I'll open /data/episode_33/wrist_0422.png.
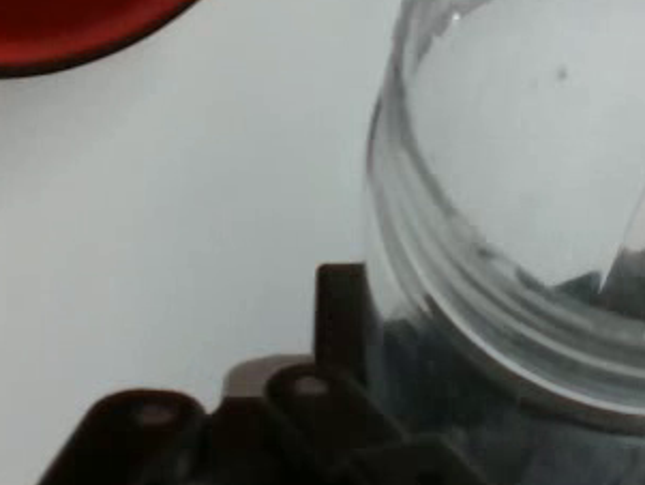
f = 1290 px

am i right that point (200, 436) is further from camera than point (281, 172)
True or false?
false
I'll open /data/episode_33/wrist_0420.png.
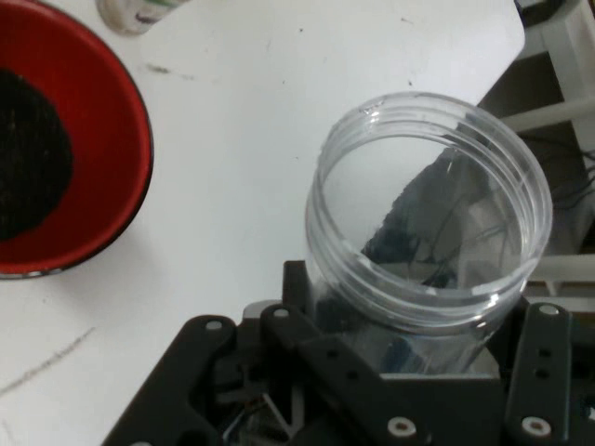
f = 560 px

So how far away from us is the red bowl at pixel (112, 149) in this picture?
14.1 in
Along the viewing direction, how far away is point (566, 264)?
32.3 in
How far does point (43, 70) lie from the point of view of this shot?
13.6 in
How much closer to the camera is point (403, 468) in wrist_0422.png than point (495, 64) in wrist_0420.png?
24.8 in
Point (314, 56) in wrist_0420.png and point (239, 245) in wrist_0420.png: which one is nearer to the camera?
point (239, 245) in wrist_0420.png
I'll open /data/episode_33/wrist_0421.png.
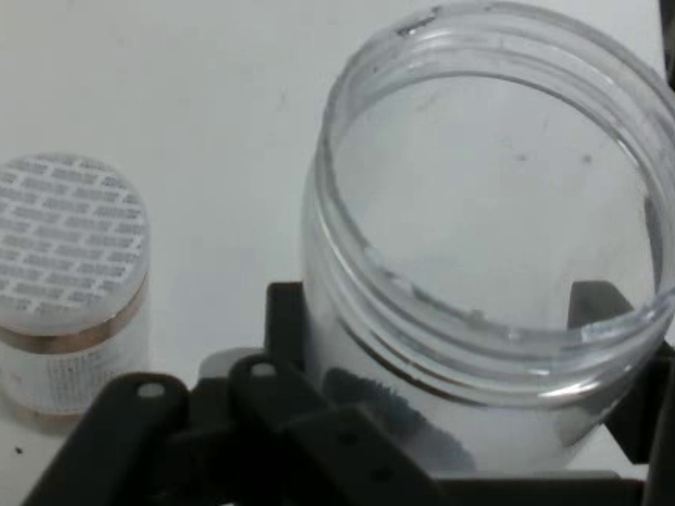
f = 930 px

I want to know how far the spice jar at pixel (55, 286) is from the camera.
11.9 in
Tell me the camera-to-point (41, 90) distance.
18.9 in
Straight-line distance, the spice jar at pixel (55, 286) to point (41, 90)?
8.3 in
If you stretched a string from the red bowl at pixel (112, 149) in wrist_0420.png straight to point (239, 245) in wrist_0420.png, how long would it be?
5.6 in
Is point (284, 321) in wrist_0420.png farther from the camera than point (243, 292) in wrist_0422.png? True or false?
false
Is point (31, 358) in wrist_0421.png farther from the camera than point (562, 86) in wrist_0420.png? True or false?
false
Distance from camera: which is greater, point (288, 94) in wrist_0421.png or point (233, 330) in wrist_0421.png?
point (288, 94) in wrist_0421.png
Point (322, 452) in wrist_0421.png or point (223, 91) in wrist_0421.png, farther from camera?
point (223, 91) in wrist_0421.png
